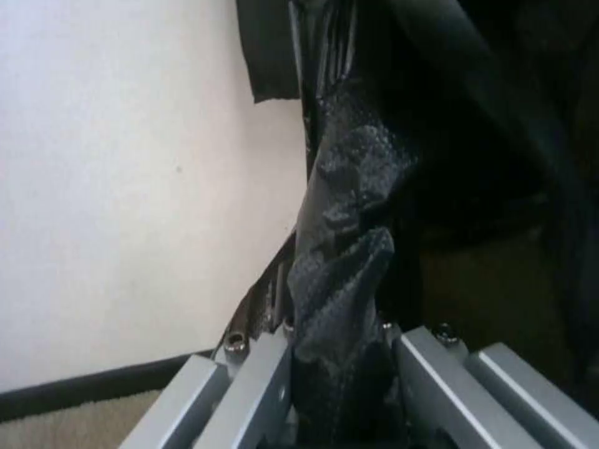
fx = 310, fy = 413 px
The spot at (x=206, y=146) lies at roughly 39 centimetres from the camera.
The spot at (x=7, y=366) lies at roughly 52 centimetres from the camera.
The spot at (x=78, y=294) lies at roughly 47 centimetres from the camera.
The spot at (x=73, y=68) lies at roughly 32 centimetres from the camera.
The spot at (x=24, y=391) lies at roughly 55 centimetres from the camera.
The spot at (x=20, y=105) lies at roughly 32 centimetres from the camera.
